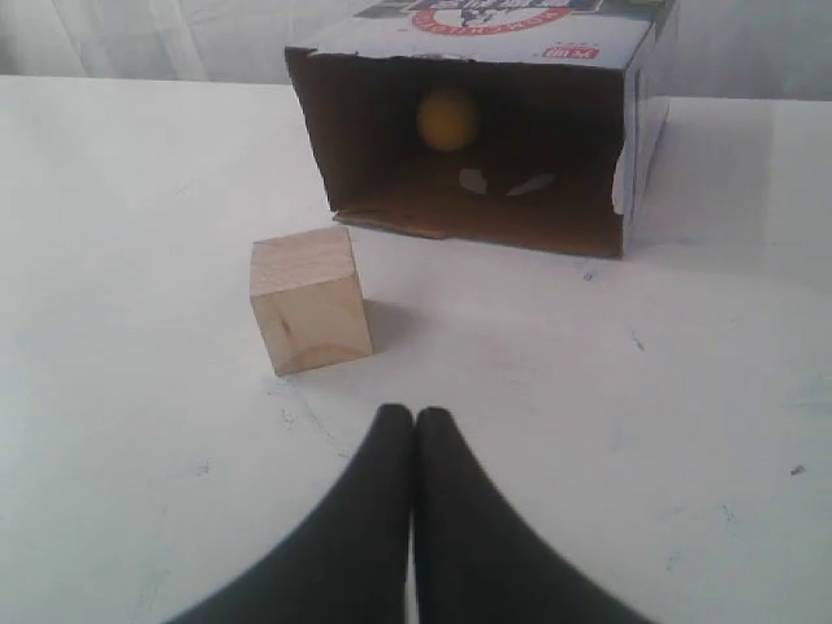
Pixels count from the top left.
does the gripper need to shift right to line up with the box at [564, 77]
Yes.

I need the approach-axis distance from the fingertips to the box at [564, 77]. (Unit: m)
In the gripper's forward direction, the gap from the tips to the box at [564, 77] measures 0.300 m.

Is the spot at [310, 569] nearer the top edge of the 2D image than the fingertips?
No.

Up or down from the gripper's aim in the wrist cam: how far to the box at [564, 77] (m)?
The up/down move of the end effector in its own frame that lines it up with the box at [564, 77] is 0.054 m up.

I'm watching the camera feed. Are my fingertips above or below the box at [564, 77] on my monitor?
The fingertips appear below the box at [564, 77] in the photo.

